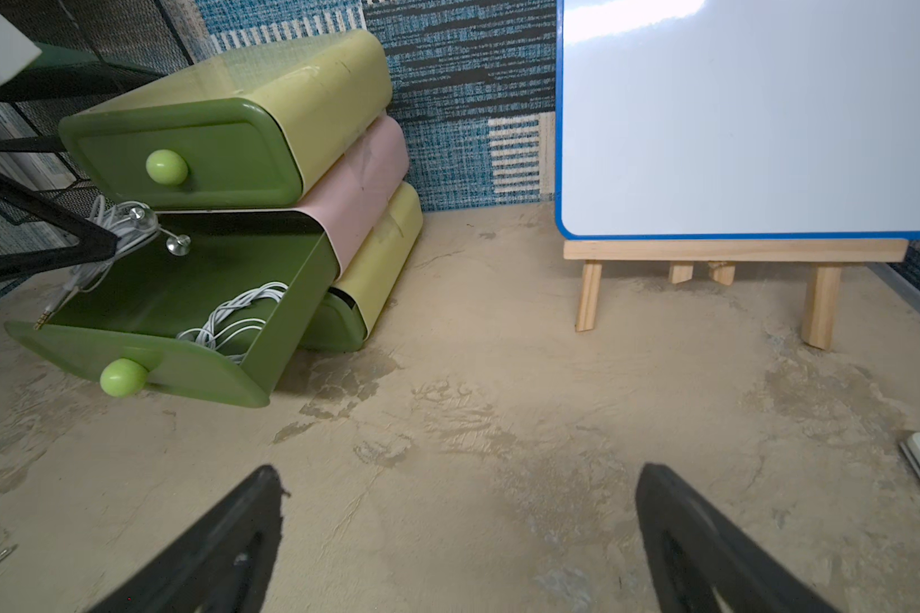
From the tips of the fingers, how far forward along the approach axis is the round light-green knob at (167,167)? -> 214 mm
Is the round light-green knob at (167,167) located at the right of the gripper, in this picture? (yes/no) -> no
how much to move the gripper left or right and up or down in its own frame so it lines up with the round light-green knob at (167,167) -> 217 mm to the left and 31 mm up
